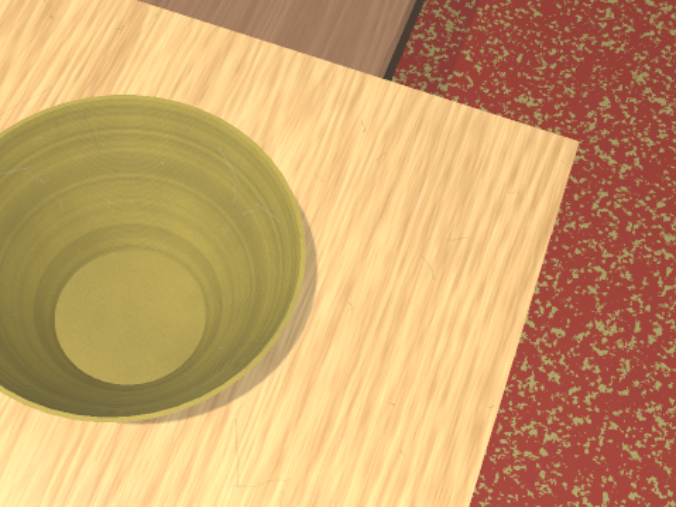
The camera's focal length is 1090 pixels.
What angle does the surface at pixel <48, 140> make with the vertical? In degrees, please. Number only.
30

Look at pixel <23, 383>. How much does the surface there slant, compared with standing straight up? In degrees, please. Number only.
31

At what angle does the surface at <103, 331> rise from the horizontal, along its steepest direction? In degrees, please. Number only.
0

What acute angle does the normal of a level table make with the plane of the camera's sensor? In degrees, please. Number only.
60

